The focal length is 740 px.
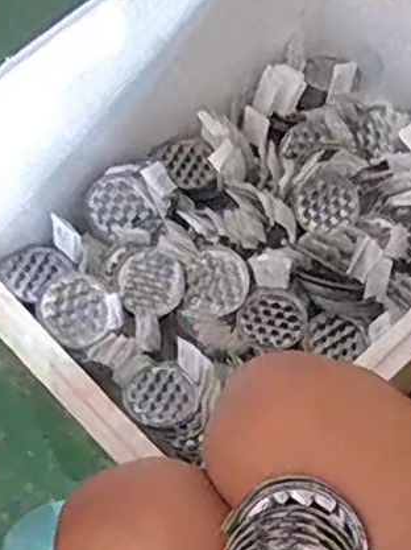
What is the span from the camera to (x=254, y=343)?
2.673ft

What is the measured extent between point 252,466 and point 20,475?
1.691ft

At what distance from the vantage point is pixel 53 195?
84.2 cm

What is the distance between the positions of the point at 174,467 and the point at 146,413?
304 mm

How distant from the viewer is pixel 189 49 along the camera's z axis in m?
0.852

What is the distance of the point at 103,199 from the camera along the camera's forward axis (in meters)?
0.871

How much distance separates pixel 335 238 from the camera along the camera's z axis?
889 mm

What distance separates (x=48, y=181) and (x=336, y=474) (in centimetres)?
51.3

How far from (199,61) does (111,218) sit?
0.640 ft

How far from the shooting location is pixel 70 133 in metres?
0.806

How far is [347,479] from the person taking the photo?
0.409 meters

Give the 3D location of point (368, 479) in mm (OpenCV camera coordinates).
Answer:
(93, 117, 409)

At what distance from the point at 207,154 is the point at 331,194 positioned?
0.152 meters

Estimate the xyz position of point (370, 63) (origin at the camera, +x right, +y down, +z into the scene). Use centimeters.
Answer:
(21.0, -25.9, 97.5)

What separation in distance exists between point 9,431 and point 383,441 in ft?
1.890

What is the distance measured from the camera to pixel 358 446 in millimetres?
418

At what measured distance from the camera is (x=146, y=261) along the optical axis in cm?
85.2

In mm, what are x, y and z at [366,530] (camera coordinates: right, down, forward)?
(91, 144, 398)
